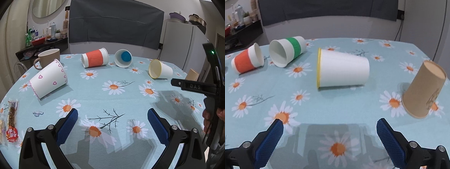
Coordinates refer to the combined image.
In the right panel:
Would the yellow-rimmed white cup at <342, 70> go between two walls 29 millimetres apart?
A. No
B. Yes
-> A
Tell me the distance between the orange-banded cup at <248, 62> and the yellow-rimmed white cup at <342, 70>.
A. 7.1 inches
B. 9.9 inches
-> B
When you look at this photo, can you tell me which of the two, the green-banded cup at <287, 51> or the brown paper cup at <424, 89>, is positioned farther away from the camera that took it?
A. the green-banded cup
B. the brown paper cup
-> A
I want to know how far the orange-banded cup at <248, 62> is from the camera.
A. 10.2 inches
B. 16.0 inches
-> A
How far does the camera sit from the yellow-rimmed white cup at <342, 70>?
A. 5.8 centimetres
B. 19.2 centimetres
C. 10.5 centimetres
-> B
